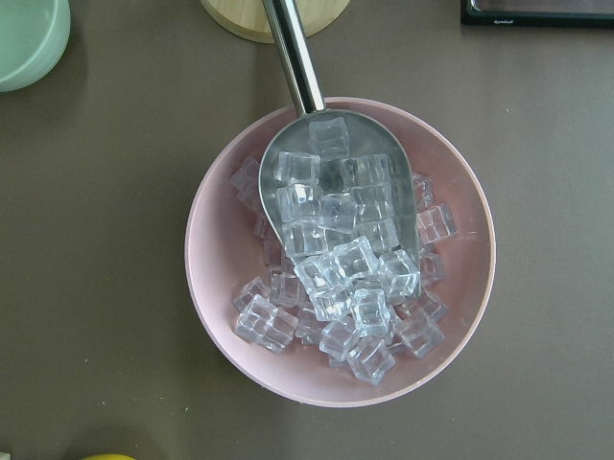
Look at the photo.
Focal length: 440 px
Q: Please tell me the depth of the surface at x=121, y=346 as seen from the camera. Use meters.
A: Maybe 0.397 m.
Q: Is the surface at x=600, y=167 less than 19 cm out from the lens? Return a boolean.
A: False
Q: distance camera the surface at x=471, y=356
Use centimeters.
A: Its depth is about 38.8 cm.
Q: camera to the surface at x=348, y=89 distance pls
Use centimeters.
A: That's 39.5 cm.
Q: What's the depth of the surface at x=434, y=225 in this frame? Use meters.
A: 0.338 m.
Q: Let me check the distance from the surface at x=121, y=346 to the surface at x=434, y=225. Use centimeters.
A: About 29.1 cm apart.
